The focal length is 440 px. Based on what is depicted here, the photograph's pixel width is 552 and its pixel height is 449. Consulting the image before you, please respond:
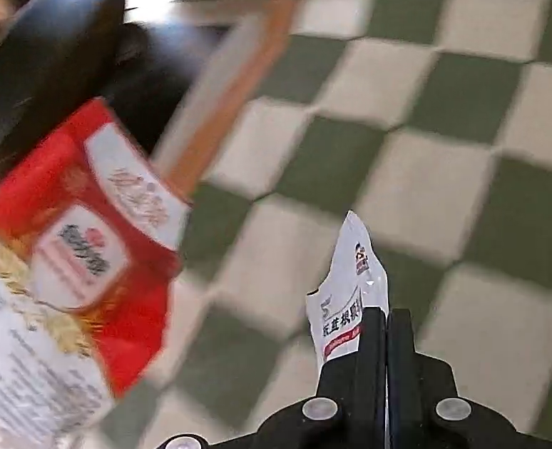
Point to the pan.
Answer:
(38,66)

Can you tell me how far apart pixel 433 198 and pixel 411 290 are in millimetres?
66

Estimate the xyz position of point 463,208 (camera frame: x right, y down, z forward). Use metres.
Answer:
(0.123, -0.010, 0.273)

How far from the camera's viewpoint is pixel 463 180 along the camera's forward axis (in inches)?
11.07

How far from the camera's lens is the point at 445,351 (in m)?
0.245

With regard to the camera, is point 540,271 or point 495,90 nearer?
point 540,271

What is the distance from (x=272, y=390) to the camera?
0.289m

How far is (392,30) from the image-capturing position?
359 mm

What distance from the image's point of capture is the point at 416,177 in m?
0.298

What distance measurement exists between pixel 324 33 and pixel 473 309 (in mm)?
289

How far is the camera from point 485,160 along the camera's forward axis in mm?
278

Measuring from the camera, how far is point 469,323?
0.802 feet

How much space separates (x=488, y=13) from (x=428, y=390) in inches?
13.75

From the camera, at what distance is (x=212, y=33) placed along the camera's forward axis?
475 mm

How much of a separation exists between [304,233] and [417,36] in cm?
19.8

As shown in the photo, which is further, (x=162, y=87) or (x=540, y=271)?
(x=162, y=87)

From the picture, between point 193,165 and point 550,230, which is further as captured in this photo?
point 193,165

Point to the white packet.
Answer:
(346, 294)

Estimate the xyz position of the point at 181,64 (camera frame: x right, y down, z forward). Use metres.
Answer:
(-0.114, -0.176, 0.473)
